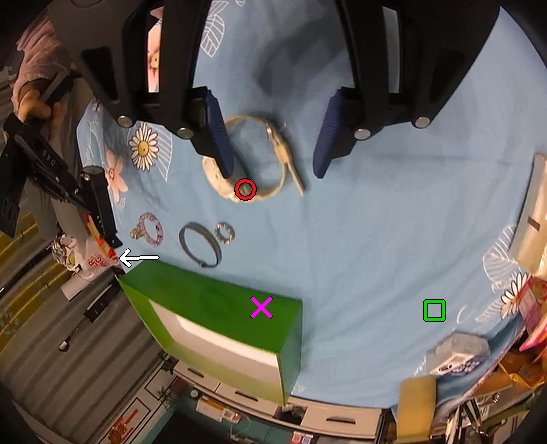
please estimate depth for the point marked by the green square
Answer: Depth: 15.5 cm.
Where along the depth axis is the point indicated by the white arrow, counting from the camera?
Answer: Approximately 39.4 cm.
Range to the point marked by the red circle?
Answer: Depth: 15.7 cm.
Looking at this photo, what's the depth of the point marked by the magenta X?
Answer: Somewhere near 21.4 cm.
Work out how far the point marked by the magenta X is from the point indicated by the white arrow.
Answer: The distance is about 38.7 cm.
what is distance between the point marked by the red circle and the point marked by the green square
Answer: 21.9 cm
